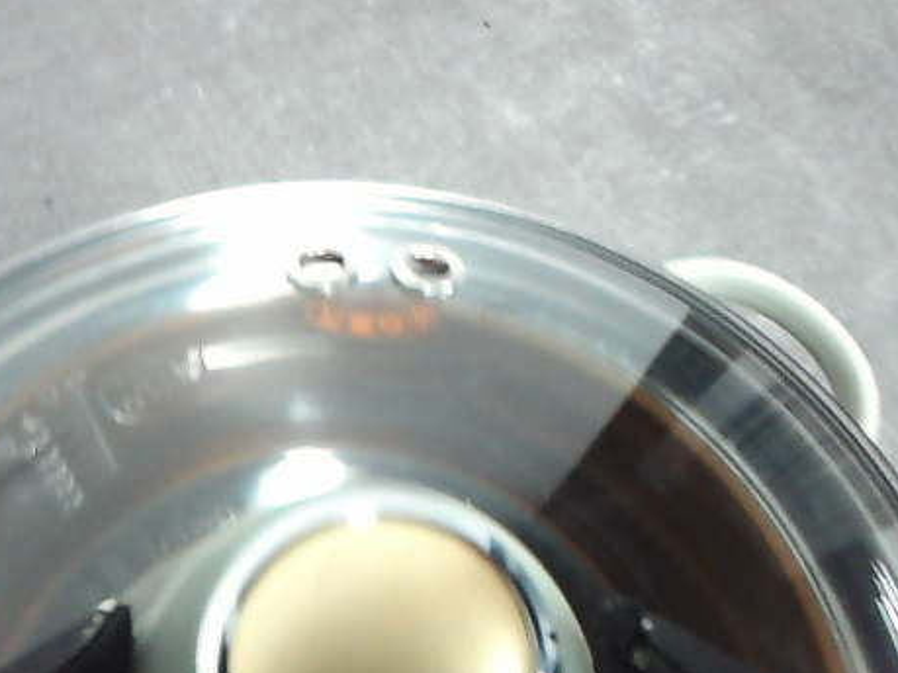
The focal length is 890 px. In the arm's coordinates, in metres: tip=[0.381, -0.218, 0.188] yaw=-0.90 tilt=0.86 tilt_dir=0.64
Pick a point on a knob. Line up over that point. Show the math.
Knob: at (378, 664)
Where the gripper would land: (366, 628)
Offset right in the picture ≈ 0.001 m
Offset up in the picture ≈ -0.011 m
Picture right, in the arm's axes = (cos(yaw), sin(yaw)) = (cos(-0.90), sin(-0.90)) = (0.622, -0.783)
Picture up, in the arm's axes = (-sin(yaw), cos(yaw)) = (0.783, 0.622)
Move = offset right × picture right + offset up × picture up = 0.001 × (0.622, -0.783) + (-0.011) × (0.783, 0.622) = (-0.008, -0.008) m
Goal = tip + move = (0.381, -0.218) + (-0.008, -0.008) = (0.373, -0.226) m
Distance to move = √((-0.008)² + (-0.008)²) = 0.011 m
Lined up before moving (within 0.02 m)? 0.011 < 0.02, so yes
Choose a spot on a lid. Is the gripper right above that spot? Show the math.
Lid: at (216, 368)
Where the gripper would land: (366, 628)
Offset right in the picture ≈ -0.034 m
Offset up in the picture ≈ 0.075 m
Picture right, in the arm's axes = (cos(yaw), sin(yaw)) = (cos(-0.90), sin(-0.90)) = (0.622, -0.783)
Picture up, in the arm's axes = (-sin(yaw), cos(yaw)) = (0.783, 0.622)
Move = offset right × picture right + offset up × picture up = -0.034 × (0.622, -0.783) + 0.075 × (0.783, 0.622) = (0.038, 0.073) m
Goal = tip + move = (0.381, -0.218) + (0.038, 0.073) = (0.419, -0.145) m
Distance to move = √(0.038² + 0.073²) = 0.082 m
Lined up (within 0.02 m)? 0.082 ≥ 0.02, so no
